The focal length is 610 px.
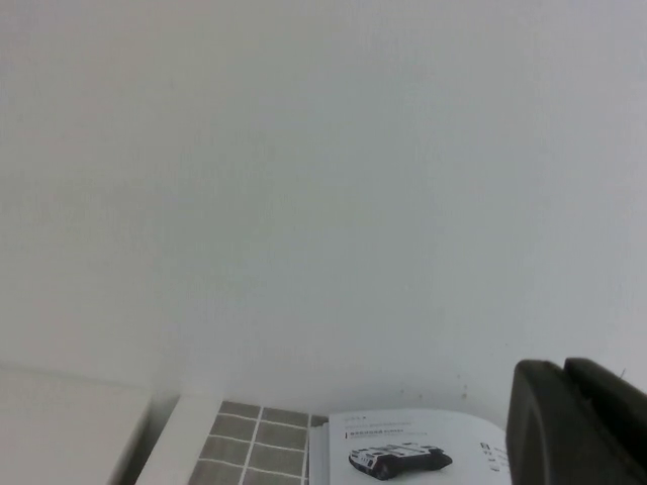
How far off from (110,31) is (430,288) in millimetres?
343

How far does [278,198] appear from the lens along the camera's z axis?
530 mm

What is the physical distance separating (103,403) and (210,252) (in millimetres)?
184

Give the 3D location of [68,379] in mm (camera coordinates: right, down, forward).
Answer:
(-252, 129, 617)

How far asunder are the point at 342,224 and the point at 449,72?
0.502ft

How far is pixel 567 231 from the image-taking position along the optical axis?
52.8 cm

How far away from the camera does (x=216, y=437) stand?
563 mm

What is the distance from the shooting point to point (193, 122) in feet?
1.672

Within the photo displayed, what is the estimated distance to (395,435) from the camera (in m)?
0.573

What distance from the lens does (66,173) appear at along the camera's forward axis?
1.741ft

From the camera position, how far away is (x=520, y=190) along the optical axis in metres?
0.517

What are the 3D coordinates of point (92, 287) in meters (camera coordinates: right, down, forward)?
(-0.211, 0.034, 0.570)

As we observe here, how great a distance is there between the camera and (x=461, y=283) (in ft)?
1.803

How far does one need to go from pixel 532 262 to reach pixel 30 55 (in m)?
0.454

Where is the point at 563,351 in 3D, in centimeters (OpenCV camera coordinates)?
(22.5, 9.3, 56.7)

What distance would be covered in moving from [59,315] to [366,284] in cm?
29.1

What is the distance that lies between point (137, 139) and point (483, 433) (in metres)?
0.407

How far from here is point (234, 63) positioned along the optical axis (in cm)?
49.1
